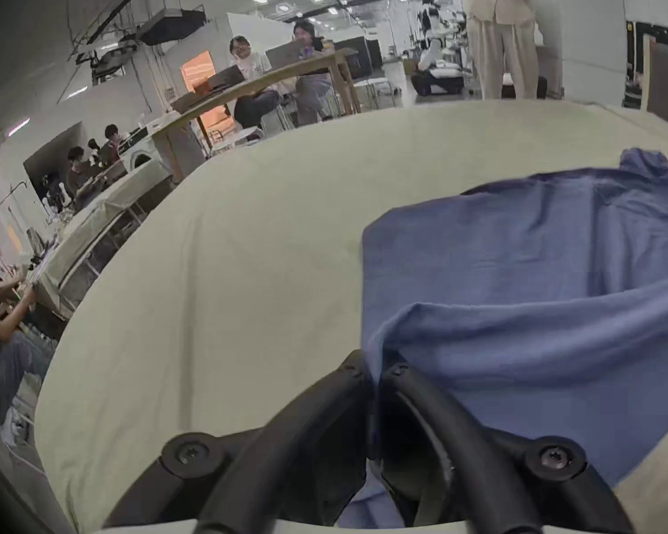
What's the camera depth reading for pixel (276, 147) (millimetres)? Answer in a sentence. The estimated depth of pixel (276, 147) from the camera is 697 mm.
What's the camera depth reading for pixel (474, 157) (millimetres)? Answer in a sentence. The estimated depth of pixel (474, 157) from the camera is 349 mm.
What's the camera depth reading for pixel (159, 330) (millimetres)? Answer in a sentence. The estimated depth of pixel (159, 330) from the camera is 287 mm.
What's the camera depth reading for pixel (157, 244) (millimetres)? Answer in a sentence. The estimated depth of pixel (157, 244) from the camera is 485 mm.
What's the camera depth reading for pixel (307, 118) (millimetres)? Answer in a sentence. The estimated depth of pixel (307, 118) from the camera is 2011 mm.
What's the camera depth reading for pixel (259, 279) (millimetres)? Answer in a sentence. The estimated depth of pixel (259, 279) from the camera is 293 mm.
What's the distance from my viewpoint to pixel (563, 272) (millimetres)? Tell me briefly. The scene depth at pixel (563, 272) is 161 mm.
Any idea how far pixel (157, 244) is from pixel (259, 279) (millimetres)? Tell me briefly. From pixel (157, 244) to pixel (259, 279) it is 367 mm.
